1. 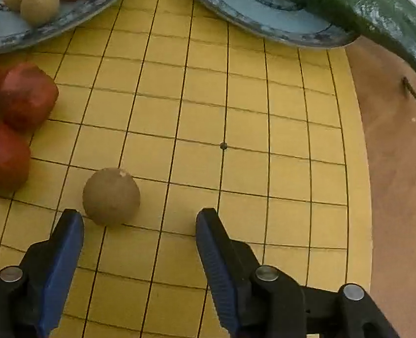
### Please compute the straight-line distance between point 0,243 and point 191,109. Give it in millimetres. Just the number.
115

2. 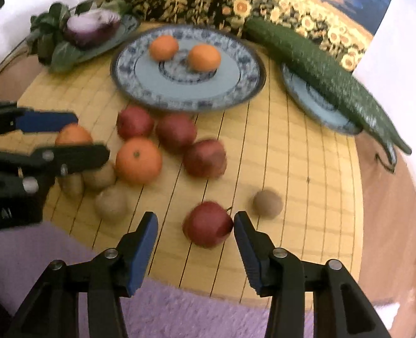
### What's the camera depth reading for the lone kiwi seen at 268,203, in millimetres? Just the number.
136

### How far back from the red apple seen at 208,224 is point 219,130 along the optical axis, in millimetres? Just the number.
67

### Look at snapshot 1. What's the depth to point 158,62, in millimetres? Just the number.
159

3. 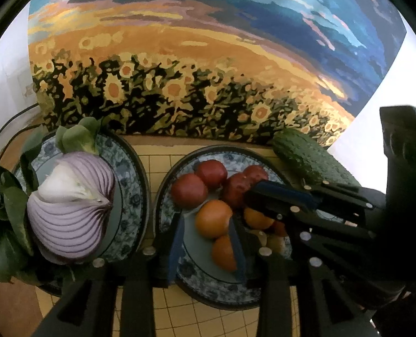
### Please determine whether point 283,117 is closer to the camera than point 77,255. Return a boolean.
False

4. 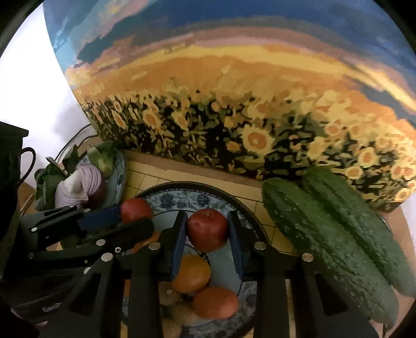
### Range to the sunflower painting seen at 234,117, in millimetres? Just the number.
119

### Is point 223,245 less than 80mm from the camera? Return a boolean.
False

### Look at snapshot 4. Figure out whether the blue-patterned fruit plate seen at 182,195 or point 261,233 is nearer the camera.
point 261,233

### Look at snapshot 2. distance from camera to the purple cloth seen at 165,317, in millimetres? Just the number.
103

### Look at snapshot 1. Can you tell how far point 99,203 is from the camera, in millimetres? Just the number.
111

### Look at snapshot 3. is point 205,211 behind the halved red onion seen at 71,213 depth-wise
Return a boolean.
True

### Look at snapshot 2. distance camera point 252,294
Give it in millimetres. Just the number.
124

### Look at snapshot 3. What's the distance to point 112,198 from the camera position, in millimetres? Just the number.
114

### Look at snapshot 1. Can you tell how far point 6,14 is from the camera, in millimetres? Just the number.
149

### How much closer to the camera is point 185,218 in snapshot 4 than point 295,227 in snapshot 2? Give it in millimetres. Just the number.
37

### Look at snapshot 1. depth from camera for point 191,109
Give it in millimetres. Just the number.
152

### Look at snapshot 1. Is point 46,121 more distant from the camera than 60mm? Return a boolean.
True

